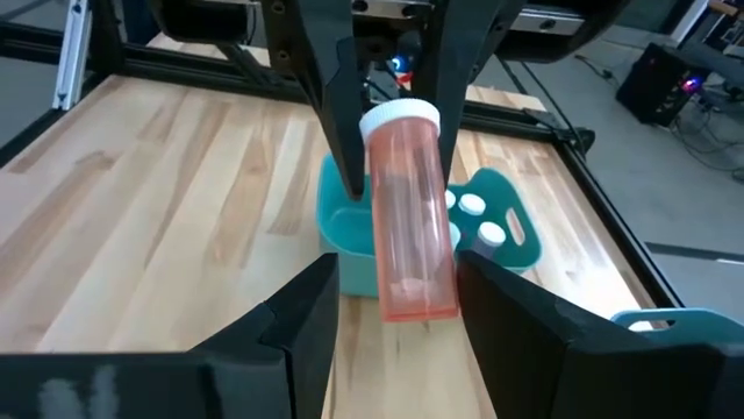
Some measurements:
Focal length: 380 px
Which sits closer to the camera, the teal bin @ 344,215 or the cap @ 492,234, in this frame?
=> cap
